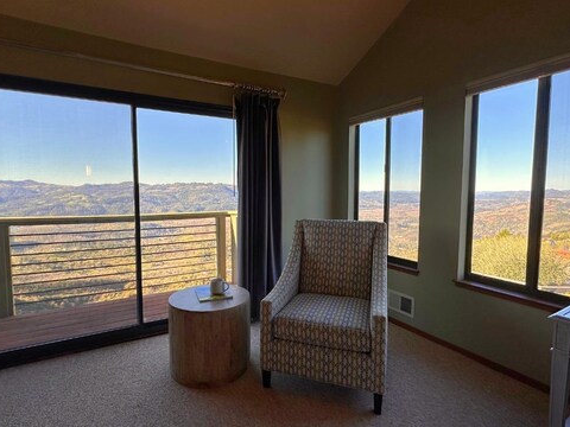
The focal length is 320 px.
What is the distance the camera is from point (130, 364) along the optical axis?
221cm

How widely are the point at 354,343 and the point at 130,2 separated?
2.62 meters

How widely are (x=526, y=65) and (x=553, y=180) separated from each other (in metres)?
0.73

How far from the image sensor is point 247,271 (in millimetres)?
2963

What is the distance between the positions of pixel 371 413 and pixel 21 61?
3.07m

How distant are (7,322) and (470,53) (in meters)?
3.97

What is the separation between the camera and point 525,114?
2.16 metres

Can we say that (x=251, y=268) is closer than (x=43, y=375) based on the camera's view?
No

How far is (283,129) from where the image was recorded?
125 inches

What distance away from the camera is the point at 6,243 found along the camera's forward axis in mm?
2334

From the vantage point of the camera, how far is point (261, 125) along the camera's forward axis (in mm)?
2937

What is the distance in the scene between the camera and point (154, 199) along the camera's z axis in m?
2.81

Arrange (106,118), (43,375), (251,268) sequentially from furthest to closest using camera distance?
(251,268) > (106,118) > (43,375)

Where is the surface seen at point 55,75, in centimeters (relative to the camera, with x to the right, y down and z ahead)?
(-160, -96, 216)

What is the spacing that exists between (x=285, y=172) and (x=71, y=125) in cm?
185

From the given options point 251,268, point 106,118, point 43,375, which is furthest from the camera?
point 251,268

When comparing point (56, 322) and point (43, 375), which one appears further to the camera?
point (56, 322)

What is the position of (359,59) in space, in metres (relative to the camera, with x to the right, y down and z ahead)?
(0.73, -1.52, 3.19)

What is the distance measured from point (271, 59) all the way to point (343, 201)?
1592 millimetres

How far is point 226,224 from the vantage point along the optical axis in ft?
11.9

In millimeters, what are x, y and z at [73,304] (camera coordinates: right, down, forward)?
(-1809, 773, 2660)

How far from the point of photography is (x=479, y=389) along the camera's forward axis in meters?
2.00

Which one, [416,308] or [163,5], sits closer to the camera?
[163,5]
